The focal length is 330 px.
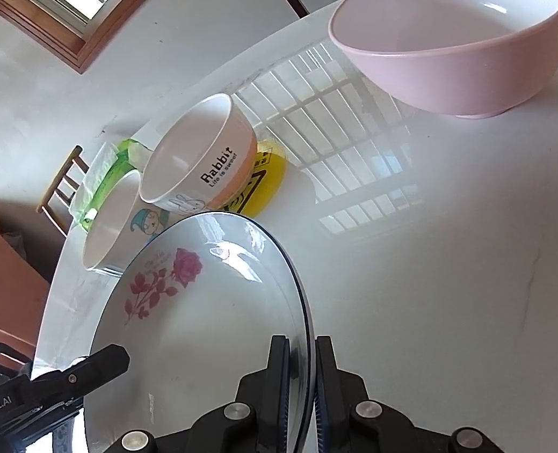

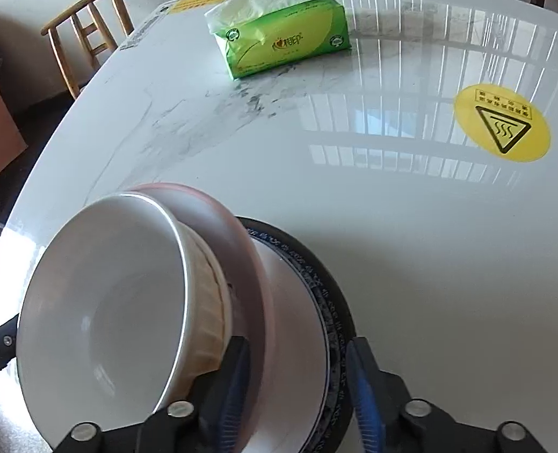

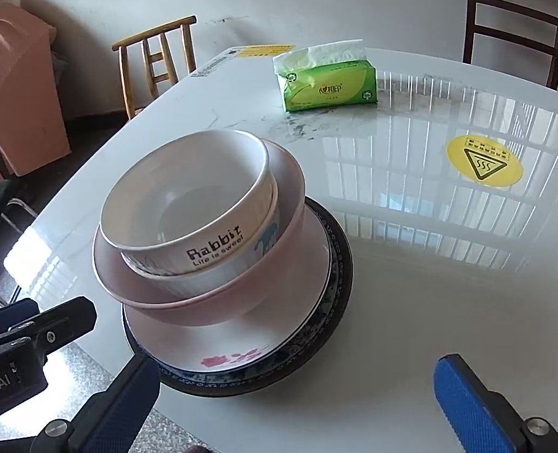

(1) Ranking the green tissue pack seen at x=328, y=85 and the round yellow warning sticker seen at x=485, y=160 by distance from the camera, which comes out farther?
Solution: The green tissue pack.
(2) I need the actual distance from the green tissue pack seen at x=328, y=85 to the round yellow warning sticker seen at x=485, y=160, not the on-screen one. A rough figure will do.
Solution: ~23 cm.
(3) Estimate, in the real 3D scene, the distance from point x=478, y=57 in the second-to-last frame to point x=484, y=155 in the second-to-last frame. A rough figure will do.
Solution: ~15 cm.
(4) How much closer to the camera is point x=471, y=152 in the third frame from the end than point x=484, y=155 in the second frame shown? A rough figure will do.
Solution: 7 cm.
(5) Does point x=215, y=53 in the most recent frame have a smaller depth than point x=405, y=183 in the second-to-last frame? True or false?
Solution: False.
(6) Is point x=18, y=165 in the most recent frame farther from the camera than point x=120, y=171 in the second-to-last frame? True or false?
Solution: True.
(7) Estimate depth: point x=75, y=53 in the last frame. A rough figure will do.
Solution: ~164 cm.
